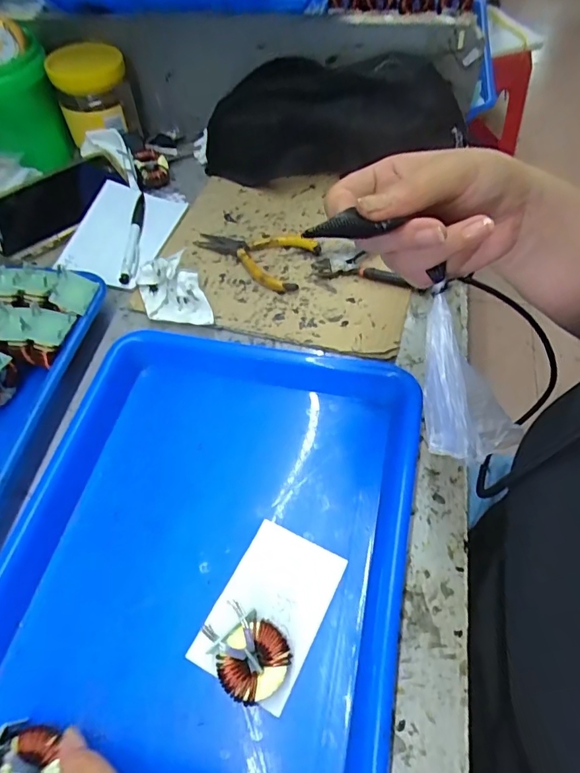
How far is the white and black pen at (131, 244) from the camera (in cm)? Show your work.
Opposite edges: (144, 193), (123, 286)
True span across the view ≈ 9.6 cm
Span in pixels = √((144 − 123)² + (286 − 193)²) = 95 px
Focal length ≈ 470 px
Depth = focal length × true span / span in pixels = 470 × 9.6 / 95 = 47.5 cm
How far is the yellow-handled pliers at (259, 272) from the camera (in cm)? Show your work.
Opposite edges: (202, 233), (297, 290)
True span across the view ≈ 10.7 cm
Span in pixels = √((297 − 202)² + (290 − 233)²) = 111 px
Depth = focal length × true span / span in pixels = 470 × 10.7 / 111 = 45.3 cm
